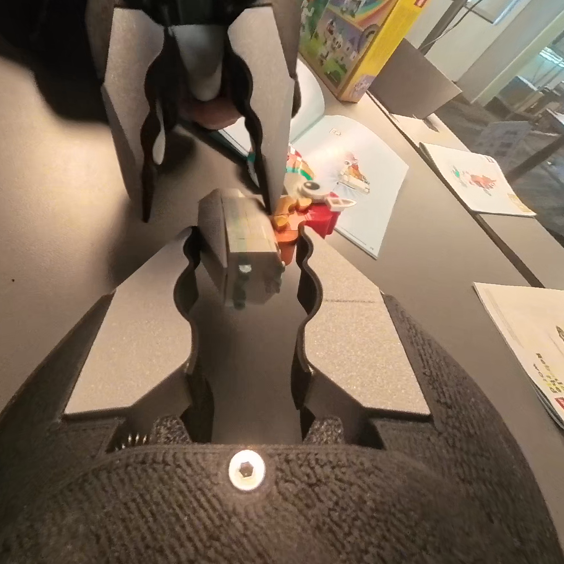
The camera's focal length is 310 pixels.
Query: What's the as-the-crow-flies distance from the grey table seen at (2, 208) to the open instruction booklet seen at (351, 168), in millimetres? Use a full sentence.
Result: In the real scene, the grey table seen at (2, 208) and the open instruction booklet seen at (351, 168) are separated by 287 mm, point to point.
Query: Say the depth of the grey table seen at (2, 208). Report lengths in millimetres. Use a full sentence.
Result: The depth of the grey table seen at (2, 208) is 146 mm.
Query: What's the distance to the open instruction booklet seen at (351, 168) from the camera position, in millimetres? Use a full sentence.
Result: The distance between the lens and the open instruction booklet seen at (351, 168) is 314 mm.
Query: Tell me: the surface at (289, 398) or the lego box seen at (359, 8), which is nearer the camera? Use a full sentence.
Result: Looking at the surface at (289, 398) and the lego box seen at (359, 8), what sits nearer the lens is the surface at (289, 398).
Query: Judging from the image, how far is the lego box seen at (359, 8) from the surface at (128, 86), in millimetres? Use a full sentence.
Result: Going straight from the lego box seen at (359, 8) to the surface at (128, 86) covers 384 mm.
